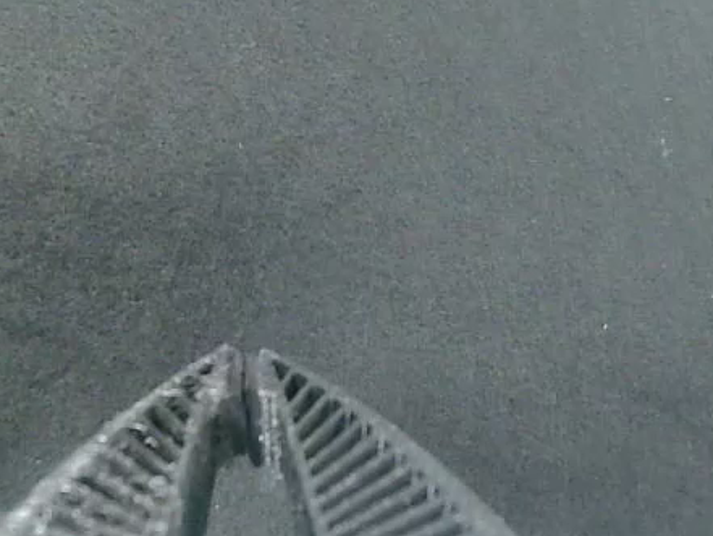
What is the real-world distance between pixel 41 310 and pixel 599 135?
0.210 m

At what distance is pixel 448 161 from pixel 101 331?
13.3cm

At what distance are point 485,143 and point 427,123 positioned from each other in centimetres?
2.3

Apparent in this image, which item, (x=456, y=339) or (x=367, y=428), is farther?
(x=456, y=339)

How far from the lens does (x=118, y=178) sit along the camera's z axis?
0.225 m

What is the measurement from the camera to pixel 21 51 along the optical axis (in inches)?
9.32

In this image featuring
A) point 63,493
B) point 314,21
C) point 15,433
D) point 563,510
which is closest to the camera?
point 63,493

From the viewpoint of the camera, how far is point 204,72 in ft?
0.828

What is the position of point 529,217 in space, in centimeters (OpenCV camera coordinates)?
(6.0, -1.7, 26.2)

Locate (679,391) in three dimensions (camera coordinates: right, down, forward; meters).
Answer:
(0.104, 0.040, 0.247)

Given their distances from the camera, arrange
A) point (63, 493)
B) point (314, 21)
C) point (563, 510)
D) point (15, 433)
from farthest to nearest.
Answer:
point (314, 21), point (563, 510), point (15, 433), point (63, 493)

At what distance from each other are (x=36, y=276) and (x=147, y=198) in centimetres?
4.1

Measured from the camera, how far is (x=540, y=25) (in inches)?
12.07

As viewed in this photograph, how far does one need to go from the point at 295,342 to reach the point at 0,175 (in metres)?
0.102

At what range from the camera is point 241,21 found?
0.874 feet

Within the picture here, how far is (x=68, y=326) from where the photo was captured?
0.201 m

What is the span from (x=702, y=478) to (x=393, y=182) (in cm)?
13.4

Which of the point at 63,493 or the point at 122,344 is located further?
the point at 122,344

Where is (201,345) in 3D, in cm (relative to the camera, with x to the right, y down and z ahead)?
(-4.5, 2.2, 20.8)

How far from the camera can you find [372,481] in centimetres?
9.9

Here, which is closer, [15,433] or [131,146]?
[15,433]

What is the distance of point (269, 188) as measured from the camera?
23.9 cm

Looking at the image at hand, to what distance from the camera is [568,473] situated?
223 mm
